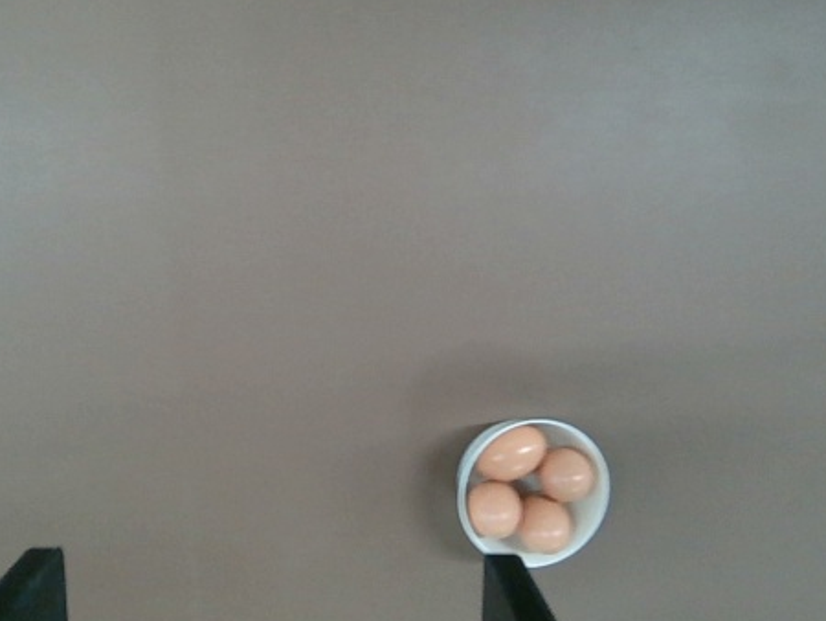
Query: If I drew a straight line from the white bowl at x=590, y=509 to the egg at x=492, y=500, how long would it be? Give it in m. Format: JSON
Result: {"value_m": 0.085}
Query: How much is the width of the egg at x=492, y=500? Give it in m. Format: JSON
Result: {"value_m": 0.041}
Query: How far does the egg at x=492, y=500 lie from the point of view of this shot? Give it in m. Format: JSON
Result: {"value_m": 0.538}
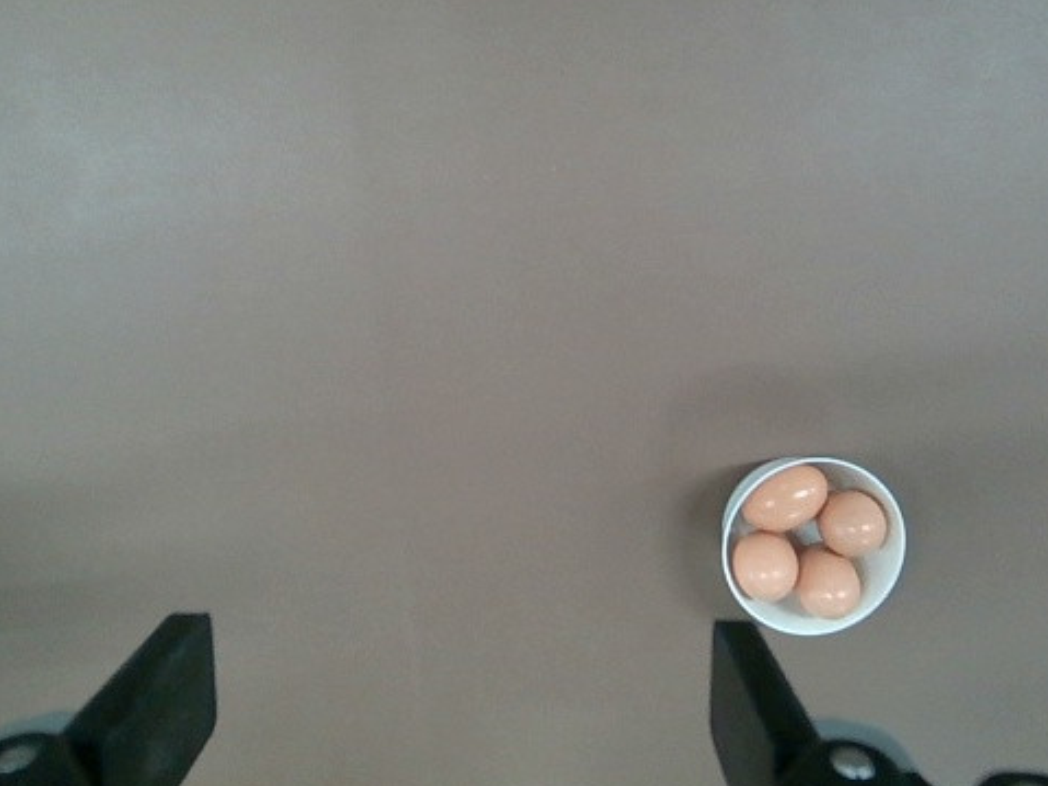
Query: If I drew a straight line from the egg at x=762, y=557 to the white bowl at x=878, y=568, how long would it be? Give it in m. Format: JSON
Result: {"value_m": 0.084}
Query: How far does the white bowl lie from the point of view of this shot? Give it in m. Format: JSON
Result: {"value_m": 0.549}
